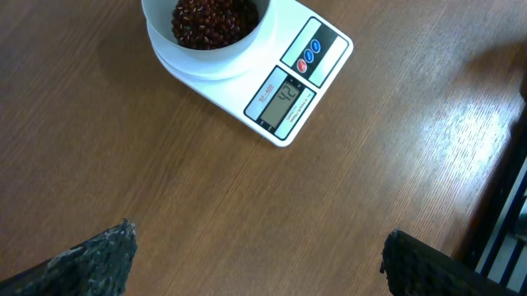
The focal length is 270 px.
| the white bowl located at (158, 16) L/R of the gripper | left |
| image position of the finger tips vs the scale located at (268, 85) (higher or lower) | lower |
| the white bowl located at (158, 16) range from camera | 26.1cm |
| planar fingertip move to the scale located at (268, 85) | 0.5cm right, 0.5cm up |
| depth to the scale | 29.6cm |
